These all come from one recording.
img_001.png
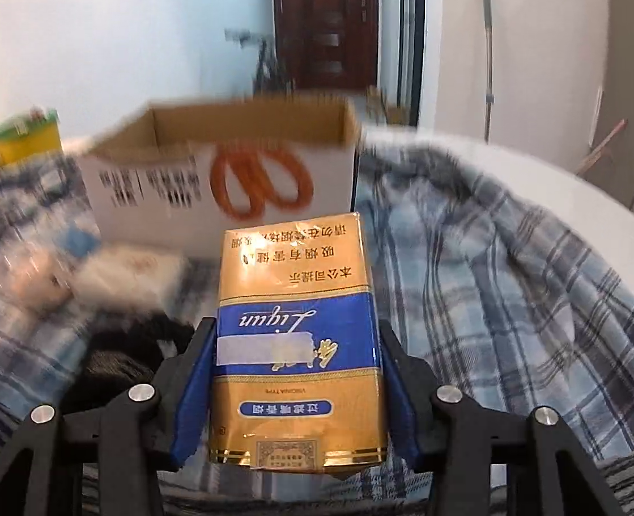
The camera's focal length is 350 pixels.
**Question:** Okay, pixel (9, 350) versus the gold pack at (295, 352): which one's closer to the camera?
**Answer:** gold pack at (295, 352)

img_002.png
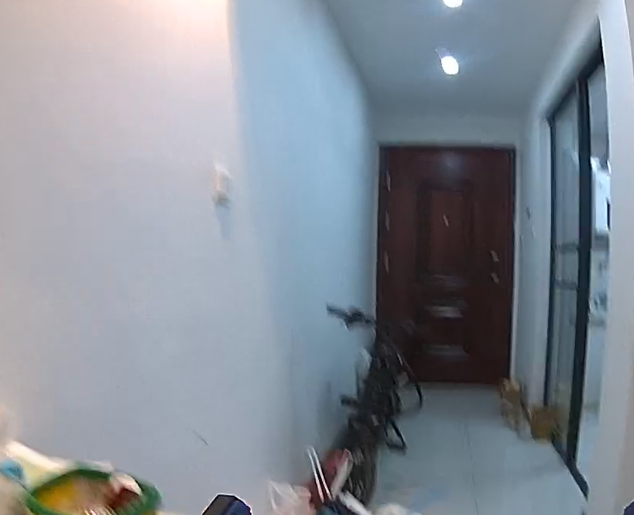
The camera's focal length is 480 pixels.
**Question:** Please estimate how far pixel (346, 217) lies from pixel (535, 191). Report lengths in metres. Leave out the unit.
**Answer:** 1.437

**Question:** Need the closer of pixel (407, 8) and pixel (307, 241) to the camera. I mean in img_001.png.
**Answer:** pixel (307, 241)

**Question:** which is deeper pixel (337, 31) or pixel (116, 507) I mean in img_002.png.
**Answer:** pixel (337, 31)

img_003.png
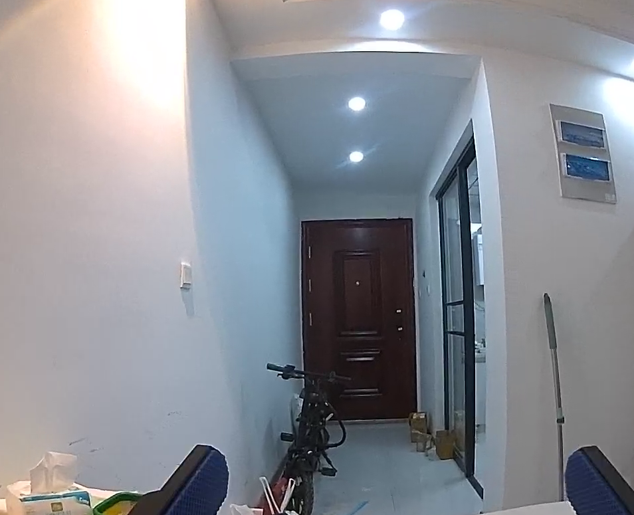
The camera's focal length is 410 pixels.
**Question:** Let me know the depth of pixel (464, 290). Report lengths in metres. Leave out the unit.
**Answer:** 2.592

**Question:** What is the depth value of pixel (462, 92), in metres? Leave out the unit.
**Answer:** 2.184

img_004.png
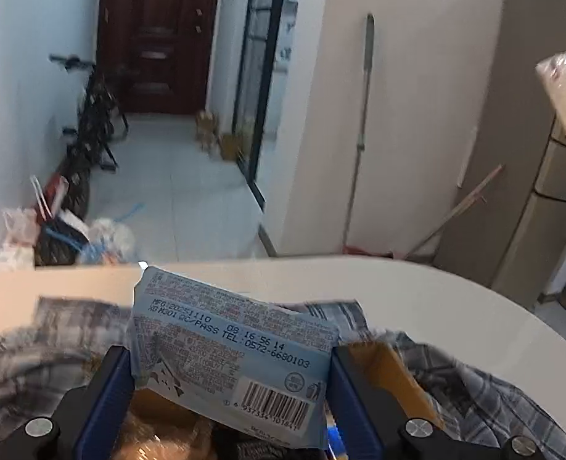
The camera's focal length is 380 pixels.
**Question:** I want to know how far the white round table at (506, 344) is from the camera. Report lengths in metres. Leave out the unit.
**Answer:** 0.446

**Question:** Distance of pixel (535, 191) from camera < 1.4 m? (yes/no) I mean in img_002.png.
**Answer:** No

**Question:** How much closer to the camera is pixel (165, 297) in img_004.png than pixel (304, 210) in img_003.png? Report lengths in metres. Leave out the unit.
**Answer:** 4.343

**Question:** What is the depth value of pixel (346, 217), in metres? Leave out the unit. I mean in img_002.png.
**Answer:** 3.040

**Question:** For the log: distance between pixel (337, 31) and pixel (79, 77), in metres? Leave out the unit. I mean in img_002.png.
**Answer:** 2.105

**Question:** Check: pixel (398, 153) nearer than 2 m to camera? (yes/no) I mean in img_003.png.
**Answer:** No

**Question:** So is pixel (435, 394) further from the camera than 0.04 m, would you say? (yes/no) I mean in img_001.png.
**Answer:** Yes

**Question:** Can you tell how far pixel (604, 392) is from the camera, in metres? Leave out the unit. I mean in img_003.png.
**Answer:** 1.428

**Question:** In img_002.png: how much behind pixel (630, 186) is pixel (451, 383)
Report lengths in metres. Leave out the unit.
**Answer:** 2.583

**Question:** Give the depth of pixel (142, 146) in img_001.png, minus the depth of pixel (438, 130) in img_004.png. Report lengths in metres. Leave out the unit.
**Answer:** -1.359

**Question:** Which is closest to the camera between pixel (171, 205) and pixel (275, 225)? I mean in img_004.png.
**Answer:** pixel (275, 225)

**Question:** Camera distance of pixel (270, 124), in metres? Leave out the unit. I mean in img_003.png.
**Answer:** 2.811

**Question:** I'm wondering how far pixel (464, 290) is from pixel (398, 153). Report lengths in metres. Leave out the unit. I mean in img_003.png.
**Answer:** 1.318

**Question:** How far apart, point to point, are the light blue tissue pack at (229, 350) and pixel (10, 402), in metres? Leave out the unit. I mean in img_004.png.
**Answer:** 0.250

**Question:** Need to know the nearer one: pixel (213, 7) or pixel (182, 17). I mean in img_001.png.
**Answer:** pixel (182, 17)

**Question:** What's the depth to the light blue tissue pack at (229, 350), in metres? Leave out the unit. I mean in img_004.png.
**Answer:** 0.107

